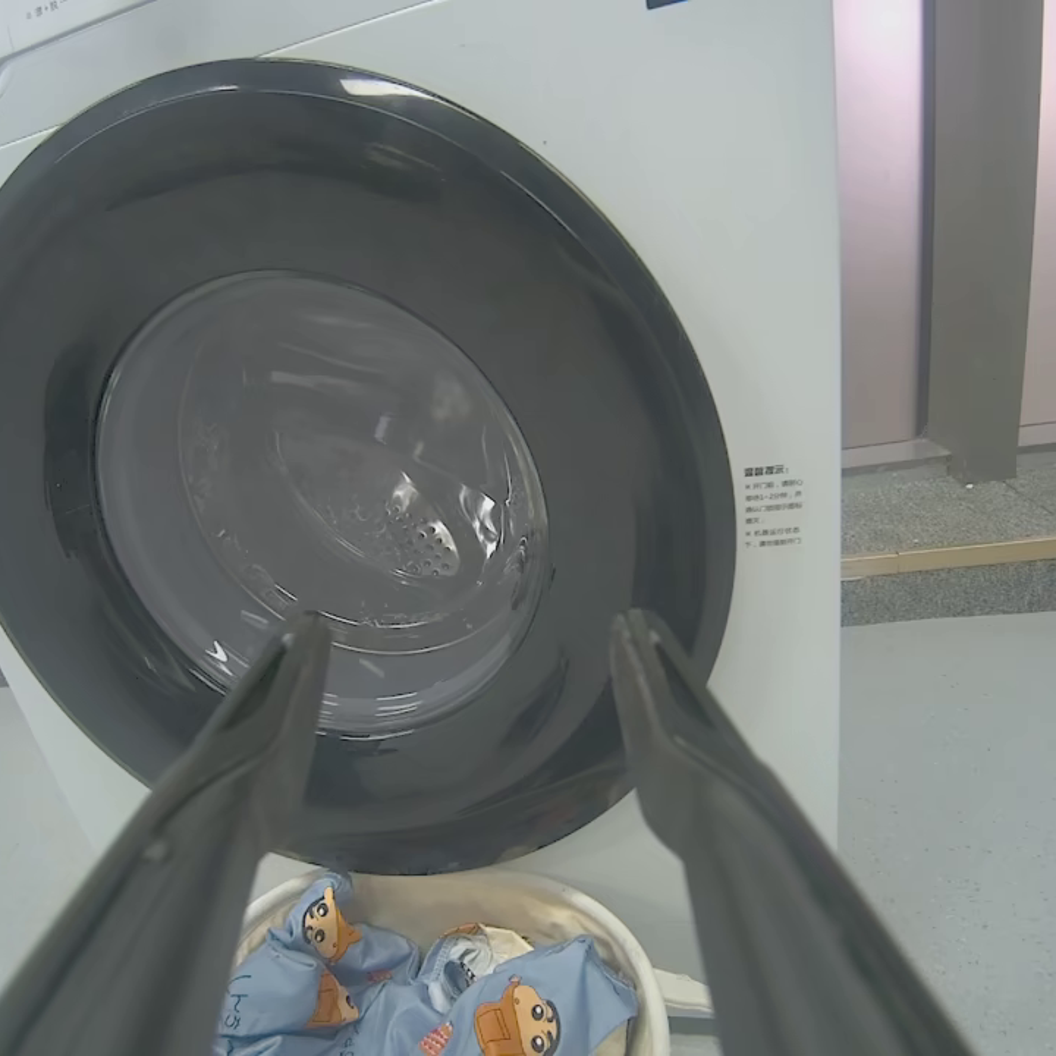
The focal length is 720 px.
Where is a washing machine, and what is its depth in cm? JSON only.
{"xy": [330, 283], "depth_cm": 39.2}
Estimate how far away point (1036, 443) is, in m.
1.23
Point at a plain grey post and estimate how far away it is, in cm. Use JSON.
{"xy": [962, 405], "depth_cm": 119.7}
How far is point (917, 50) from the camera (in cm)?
112.9
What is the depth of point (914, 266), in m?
1.25
